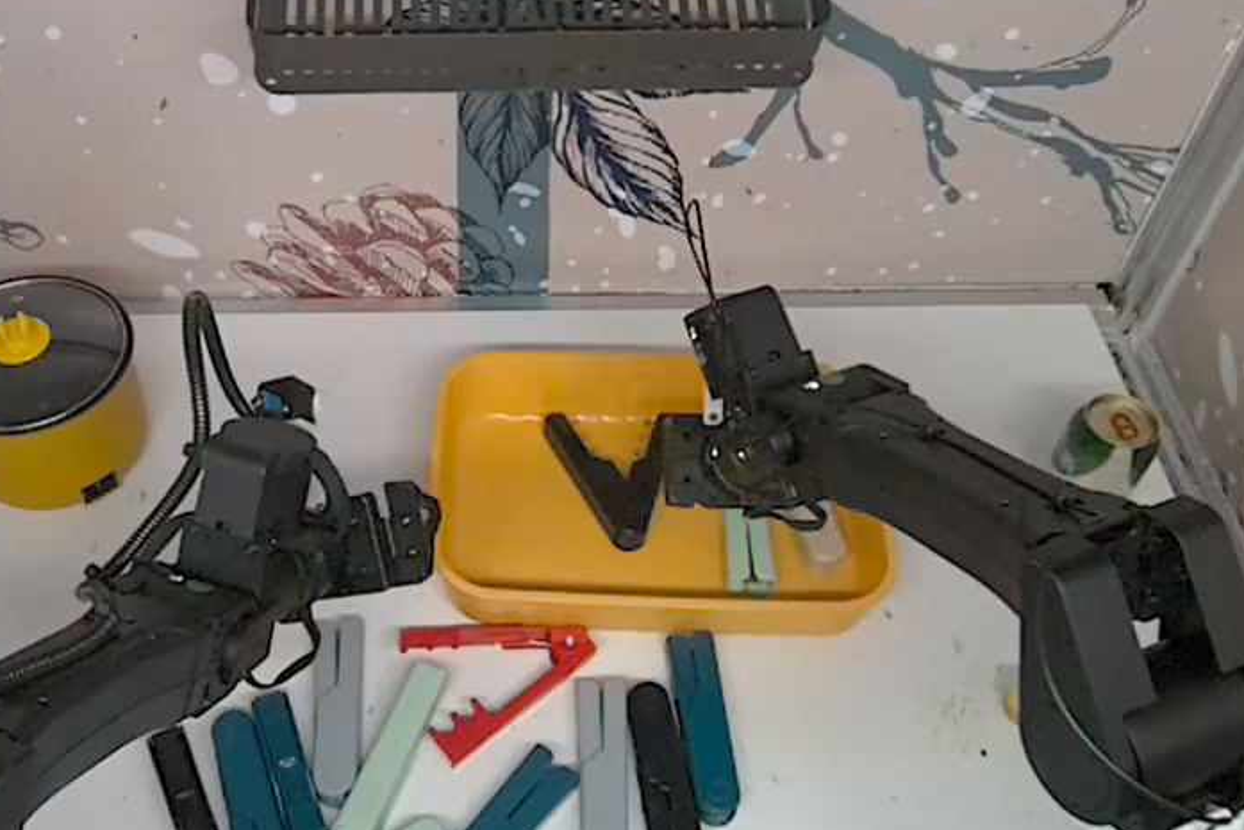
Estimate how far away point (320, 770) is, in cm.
90.8
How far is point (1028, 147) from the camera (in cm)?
115.8
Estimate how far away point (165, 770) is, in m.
0.906
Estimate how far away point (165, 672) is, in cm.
63.3
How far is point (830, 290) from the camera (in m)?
1.275
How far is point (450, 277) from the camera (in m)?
1.264
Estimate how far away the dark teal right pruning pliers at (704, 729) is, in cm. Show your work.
True span ≈ 14.1 cm
Edges: (687, 633), (722, 825)
Span in pixels = sqrt((722 - 687)^2 + (825 - 633)^2) = 195 px
Focal length ≈ 1300 px
Depth = focal length * true span / span in pixels = 1300 * 14.1 / 195 = 94.0 cm
